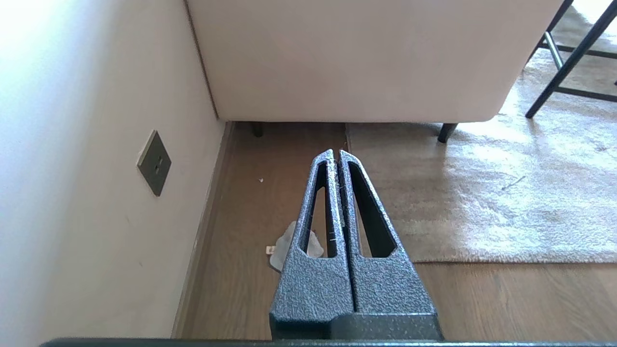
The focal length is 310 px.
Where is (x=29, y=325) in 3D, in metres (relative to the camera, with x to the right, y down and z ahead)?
(-0.264, 0.139, 0.300)

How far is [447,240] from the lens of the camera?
0.849 meters

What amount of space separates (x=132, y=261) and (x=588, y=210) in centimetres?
117.9

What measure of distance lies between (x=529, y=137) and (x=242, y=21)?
41.04 inches

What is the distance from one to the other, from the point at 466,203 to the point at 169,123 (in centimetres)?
82.3

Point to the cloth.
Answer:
[288,240]

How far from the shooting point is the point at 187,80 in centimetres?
69.8

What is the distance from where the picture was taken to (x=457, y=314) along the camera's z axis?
28.97 inches

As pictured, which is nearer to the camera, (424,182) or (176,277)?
(176,277)

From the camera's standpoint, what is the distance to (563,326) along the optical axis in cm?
72.0

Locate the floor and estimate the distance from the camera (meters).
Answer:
[250,202], 0.930 meters

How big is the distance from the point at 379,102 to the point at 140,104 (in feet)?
2.024

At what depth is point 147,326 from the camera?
537mm

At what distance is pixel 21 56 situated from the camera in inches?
11.30

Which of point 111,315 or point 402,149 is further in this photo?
point 402,149

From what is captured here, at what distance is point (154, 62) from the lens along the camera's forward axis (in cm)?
54.1

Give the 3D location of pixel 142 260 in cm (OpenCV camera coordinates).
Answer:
(-26.8, 13.2, 51.2)

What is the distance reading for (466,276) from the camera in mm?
795

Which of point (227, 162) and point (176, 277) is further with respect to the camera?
point (227, 162)
